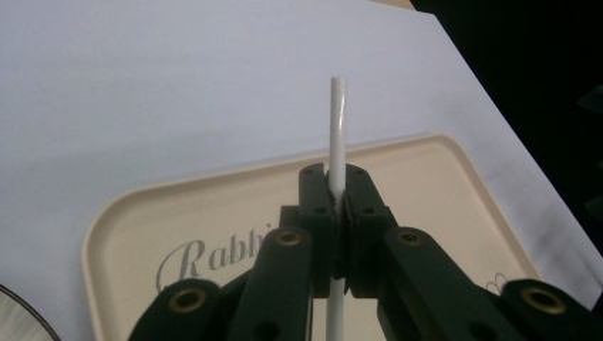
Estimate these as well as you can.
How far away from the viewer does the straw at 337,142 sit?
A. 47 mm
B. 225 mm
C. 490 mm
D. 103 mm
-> D
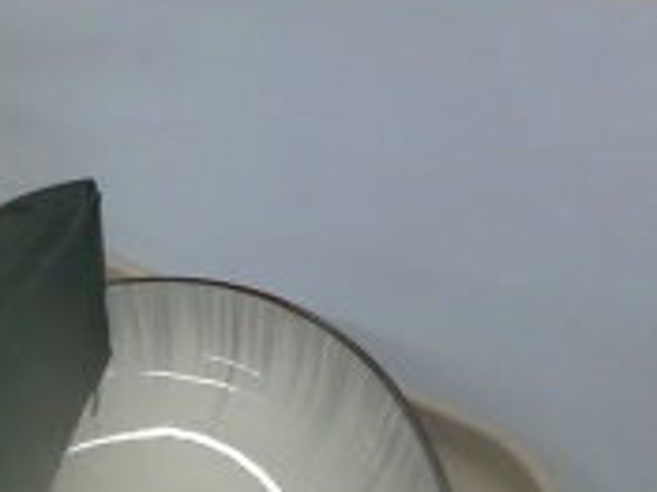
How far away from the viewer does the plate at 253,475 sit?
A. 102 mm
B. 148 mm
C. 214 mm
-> C
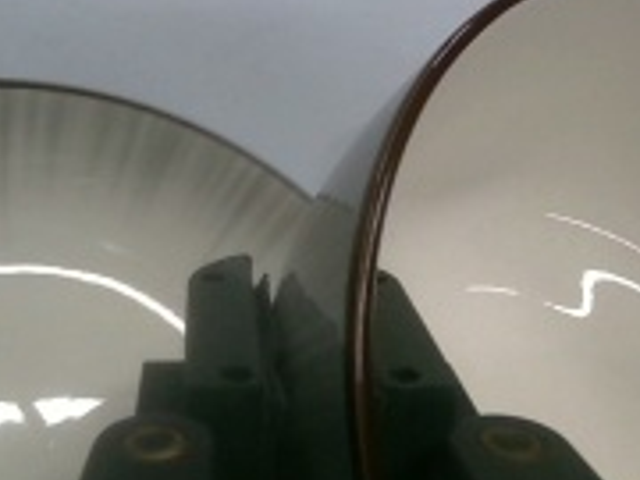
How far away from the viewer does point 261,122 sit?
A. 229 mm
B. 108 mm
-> A
